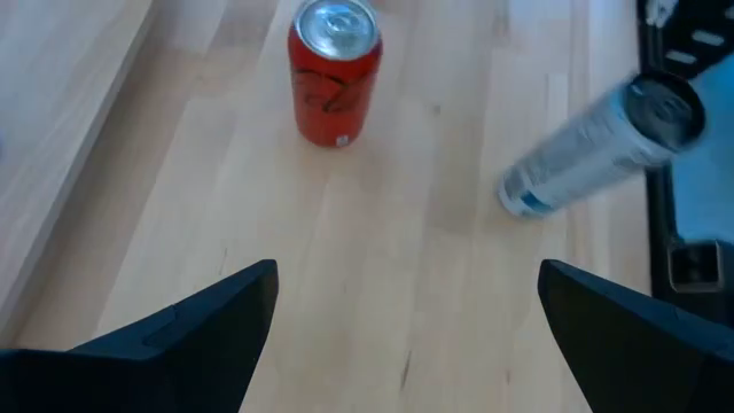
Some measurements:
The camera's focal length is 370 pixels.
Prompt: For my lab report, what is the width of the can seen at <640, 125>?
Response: About 2 inches.

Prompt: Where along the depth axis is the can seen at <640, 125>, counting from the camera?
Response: About 8 inches.

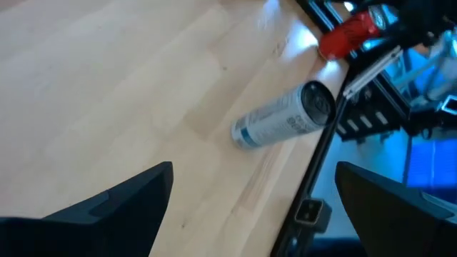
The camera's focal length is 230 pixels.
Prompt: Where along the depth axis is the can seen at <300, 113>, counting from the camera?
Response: About 10 inches.

